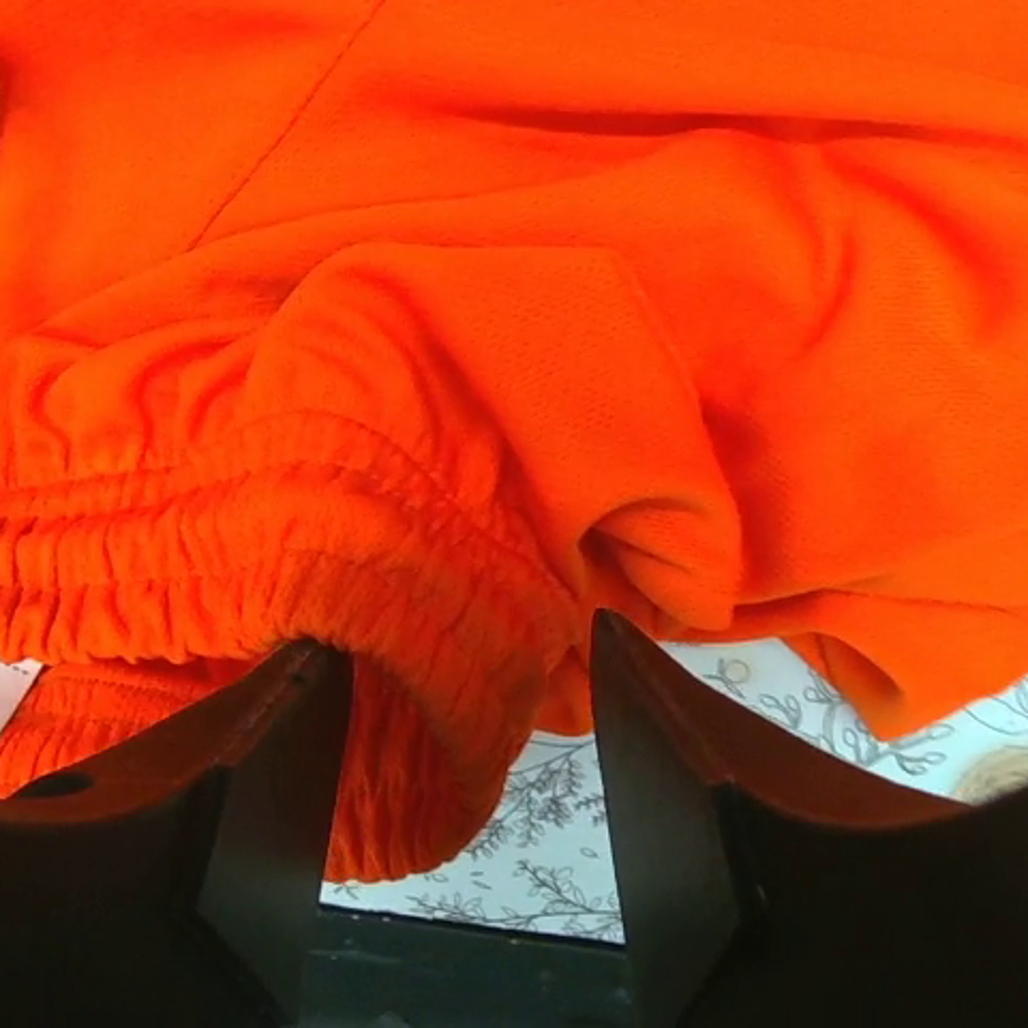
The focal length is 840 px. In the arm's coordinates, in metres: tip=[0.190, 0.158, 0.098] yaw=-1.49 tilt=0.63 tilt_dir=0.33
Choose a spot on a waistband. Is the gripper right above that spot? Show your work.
Waistband: at (437, 622)
Going straight down, the gripper lands at: (471, 630)
Error right in the picture: about -0.005 m
Error up in the picture: about 0.002 m
Picture right, in the arm's axes = (cos(yaw), sin(yaw)) = (cos(-1.49), sin(-1.49)) = (0.081, -0.997)
Picture up, in the arm's axes = (-sin(yaw), cos(yaw)) = (0.997, 0.081)
Move = error right * picture right + error up * picture up = -0.005 * (0.081, -0.997) + 0.002 * (0.997, 0.081) = (0.002, 0.005) m
New position = tip + move = (0.190, 0.158) + (0.002, 0.005) = (0.192, 0.163) m
Length of the move = sqrt(0.002^2 + 0.005^2) = 0.005 m
Lined up (within 0.02 m)? 0.005 < 0.02, so yes
